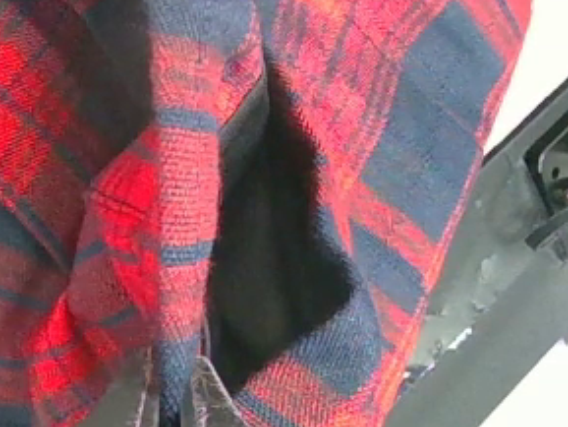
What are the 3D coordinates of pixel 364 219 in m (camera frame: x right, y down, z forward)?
(0.023, 0.002, 0.231)

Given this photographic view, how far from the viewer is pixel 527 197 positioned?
15.87 inches

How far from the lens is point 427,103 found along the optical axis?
0.831 feet

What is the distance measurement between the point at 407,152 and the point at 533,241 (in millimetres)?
183

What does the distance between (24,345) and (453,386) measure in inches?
9.35

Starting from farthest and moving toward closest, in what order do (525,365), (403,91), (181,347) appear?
(525,365) > (403,91) > (181,347)

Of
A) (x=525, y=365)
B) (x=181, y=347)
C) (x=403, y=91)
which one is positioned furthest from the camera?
(x=525, y=365)

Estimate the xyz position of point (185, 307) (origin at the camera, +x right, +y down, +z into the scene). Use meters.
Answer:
(-0.016, 0.015, 0.124)

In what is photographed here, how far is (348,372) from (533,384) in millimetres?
296

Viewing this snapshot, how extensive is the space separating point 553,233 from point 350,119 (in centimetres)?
21.4

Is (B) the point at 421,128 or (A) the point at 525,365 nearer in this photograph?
(B) the point at 421,128

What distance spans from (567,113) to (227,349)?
292 mm

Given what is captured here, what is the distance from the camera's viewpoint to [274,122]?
200mm

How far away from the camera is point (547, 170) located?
0.401m

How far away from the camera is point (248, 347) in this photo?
172 millimetres

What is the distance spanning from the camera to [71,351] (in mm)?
207

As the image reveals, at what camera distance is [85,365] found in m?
0.205

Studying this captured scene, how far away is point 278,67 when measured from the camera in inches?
8.16

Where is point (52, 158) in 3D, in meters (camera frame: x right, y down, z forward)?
(-0.069, -0.016, 0.223)

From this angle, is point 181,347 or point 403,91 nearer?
point 181,347

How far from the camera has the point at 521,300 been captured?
412mm

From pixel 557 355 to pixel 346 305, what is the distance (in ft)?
0.989
